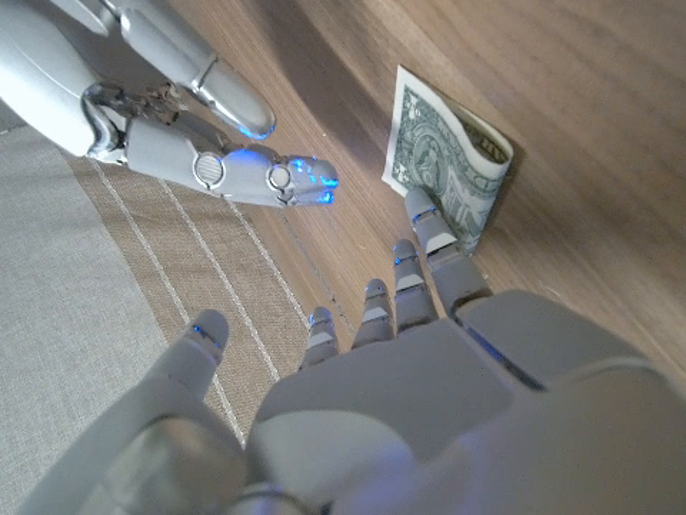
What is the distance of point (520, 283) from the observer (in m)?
0.154

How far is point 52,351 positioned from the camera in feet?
2.102

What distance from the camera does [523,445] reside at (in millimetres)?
48

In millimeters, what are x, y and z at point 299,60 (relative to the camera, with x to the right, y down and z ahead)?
(-34, -139, 249)

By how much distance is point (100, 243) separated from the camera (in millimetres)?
740

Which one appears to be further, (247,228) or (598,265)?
(247,228)

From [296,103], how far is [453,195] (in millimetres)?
184

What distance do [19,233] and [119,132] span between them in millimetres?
871

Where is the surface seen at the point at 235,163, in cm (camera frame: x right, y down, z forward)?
(-4.7, -3.8, 14.2)

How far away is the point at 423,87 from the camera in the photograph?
0.154 meters

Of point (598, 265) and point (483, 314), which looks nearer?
point (483, 314)

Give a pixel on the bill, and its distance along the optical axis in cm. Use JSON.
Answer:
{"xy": [448, 155], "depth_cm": 15.6}

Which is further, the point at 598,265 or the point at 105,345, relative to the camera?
the point at 105,345

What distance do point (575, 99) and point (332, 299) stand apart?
0.385 metres

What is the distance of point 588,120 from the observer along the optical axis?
104 millimetres

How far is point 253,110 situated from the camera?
0.133m

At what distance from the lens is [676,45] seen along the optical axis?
82 mm

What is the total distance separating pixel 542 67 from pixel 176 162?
0.475ft
